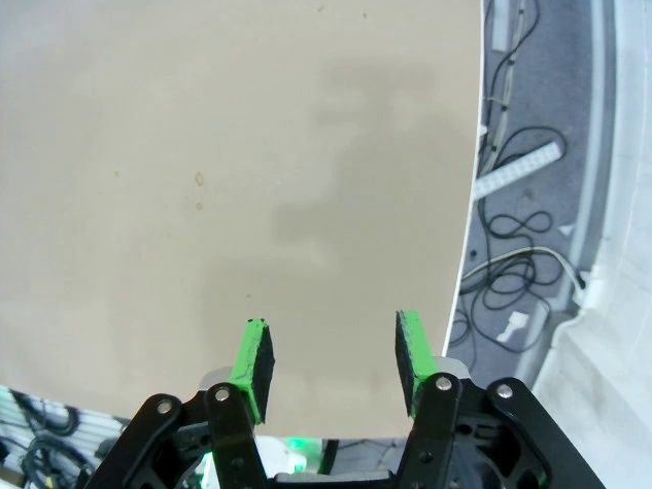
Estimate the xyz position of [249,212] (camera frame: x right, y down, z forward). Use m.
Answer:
(-0.061, -0.026, 0.294)

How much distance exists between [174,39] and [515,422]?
31.4 centimetres

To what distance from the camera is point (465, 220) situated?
0.981 feet

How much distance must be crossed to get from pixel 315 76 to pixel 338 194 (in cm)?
9.3

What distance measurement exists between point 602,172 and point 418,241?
132.5 cm

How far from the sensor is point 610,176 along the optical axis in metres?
1.134

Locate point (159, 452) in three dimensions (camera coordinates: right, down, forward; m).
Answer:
(-0.046, 0.057, 0.084)

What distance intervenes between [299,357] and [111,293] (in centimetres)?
19.3

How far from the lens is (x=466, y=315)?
4.385 feet

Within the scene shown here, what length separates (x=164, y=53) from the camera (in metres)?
0.248

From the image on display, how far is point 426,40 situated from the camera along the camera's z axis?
249 millimetres

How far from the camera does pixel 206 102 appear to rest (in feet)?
0.865

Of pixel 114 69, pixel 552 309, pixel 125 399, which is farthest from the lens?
pixel 552 309

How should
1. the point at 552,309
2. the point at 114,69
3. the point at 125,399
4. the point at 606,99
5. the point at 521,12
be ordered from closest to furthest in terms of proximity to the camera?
the point at 114,69 < the point at 125,399 < the point at 521,12 < the point at 606,99 < the point at 552,309

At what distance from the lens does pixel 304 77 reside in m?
0.260

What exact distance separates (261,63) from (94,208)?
0.192 meters

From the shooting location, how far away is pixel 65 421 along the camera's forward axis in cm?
54.9

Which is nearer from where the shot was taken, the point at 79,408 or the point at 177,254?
the point at 177,254

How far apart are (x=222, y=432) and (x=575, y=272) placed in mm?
1590

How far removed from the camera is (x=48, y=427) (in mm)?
551

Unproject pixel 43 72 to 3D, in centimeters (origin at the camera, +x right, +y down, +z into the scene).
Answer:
(-25.7, -15.8, 24.3)

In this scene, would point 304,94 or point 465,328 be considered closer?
point 304,94

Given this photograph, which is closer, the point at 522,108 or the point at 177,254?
the point at 177,254
